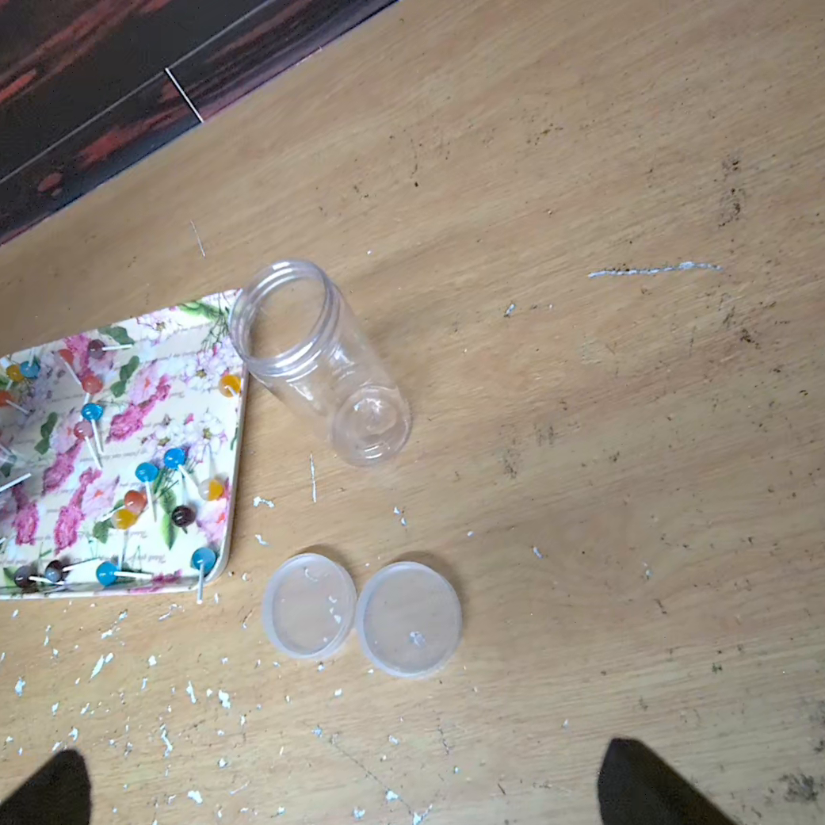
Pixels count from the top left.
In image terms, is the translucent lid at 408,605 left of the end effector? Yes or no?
No
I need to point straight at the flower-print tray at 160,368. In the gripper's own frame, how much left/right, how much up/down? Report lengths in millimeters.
Left 145 millimeters, then down 34 millimeters
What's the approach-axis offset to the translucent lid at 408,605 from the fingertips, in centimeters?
16.2 centimeters
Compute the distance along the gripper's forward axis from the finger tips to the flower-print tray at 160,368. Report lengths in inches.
13.9 inches
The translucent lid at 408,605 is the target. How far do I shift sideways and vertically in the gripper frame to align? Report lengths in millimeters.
Right 37 millimeters, then down 99 millimeters
